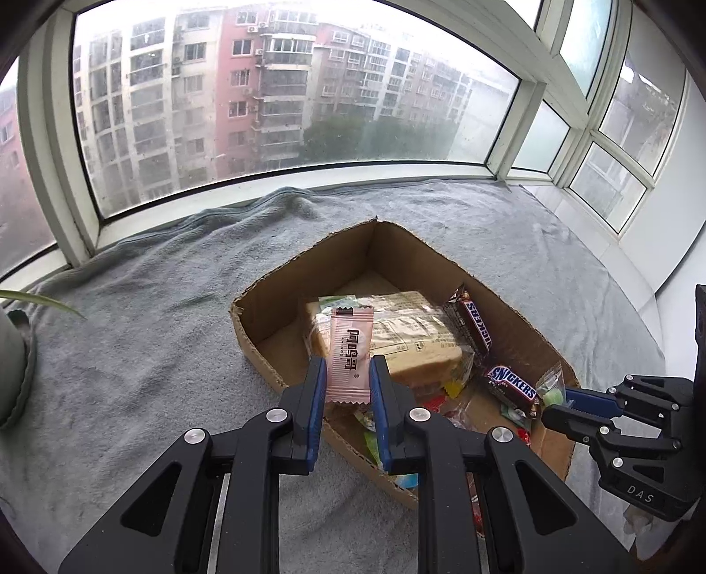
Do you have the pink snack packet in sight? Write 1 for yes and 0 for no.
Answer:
1
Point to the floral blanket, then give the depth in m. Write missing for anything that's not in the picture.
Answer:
missing
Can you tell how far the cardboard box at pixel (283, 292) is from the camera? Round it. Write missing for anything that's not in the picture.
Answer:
0.20m
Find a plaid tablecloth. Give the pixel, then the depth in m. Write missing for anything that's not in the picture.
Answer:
missing
